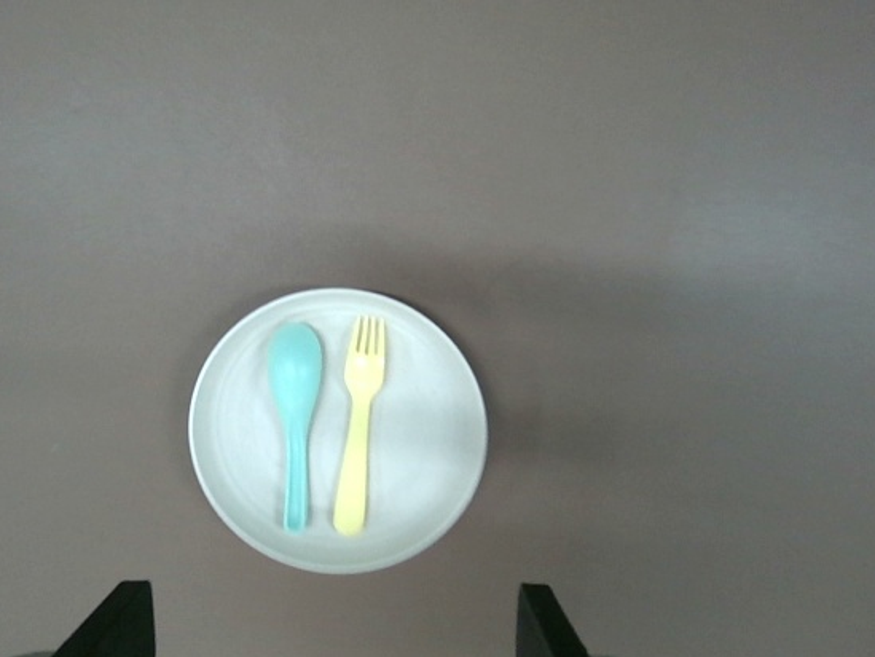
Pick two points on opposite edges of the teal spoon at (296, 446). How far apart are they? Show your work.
Actual size ≈ 14.6 cm
Edges: (296, 324), (296, 531)
Size in the image = 531 − 324 = 207 px
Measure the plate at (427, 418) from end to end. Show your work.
Actual size ≈ 20.0 cm
Edges: (188, 431), (486, 431)
Size in the image = 486 − 188 = 298 px
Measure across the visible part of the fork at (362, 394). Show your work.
Actual size ≈ 15.4 cm
Edges: (351, 535), (369, 316)
Size in the image = √((369 − 351)² + (535 − 316)²) = 220 px
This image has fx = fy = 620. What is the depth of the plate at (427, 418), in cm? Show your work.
Distance = focal length × actual size / size in the image = 620 × 20.0 / 298 = 41.6 cm
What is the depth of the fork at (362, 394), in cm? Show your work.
Distance = focal length × actual size / size in the image = 620 × 15.4 / 220 = 43.4 cm
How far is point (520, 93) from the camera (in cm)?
37.5
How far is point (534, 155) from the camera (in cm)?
38.4
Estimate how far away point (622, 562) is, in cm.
45.1
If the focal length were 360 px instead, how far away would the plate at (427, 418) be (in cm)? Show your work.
Distance = focal length × actual size / size in the image = 360 × 20.0 / 298 = 24.2 cm
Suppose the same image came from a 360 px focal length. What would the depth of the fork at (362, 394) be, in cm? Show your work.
Distance = focal length × actual size / size in the image = 360 × 15.4 / 220 = 25.2 cm
